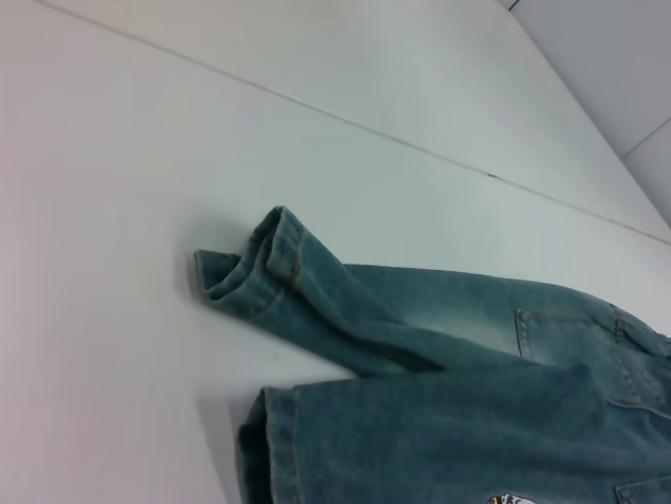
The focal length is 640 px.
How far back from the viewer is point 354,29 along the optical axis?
0.659 metres

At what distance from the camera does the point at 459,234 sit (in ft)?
1.703

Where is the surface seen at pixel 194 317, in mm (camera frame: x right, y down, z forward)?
(-65, 30, 295)

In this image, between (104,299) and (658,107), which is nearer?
(104,299)

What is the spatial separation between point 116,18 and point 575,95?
93.4cm

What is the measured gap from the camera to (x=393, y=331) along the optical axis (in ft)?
1.103

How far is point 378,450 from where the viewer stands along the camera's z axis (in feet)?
1.020

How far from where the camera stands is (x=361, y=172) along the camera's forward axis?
0.480 meters

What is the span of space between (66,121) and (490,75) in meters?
0.680

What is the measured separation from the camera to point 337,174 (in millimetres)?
455

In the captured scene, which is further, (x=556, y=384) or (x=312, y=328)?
(x=556, y=384)

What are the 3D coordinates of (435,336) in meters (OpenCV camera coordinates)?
(0.055, 0.046, 0.355)

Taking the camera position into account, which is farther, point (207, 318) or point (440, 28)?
point (440, 28)

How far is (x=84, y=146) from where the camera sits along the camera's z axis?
0.318 meters

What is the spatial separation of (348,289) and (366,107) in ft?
0.833

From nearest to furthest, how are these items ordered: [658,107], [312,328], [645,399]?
[312,328] < [645,399] < [658,107]

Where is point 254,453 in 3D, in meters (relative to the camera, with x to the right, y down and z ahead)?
(-0.034, 0.085, 0.270)

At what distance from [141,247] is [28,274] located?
0.181ft

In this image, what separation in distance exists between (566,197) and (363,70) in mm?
304

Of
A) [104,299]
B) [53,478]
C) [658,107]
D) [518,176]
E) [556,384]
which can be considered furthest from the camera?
[658,107]

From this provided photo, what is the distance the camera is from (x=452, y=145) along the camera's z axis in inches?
24.76

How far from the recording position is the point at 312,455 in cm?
28.4

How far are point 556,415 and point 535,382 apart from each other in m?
0.035
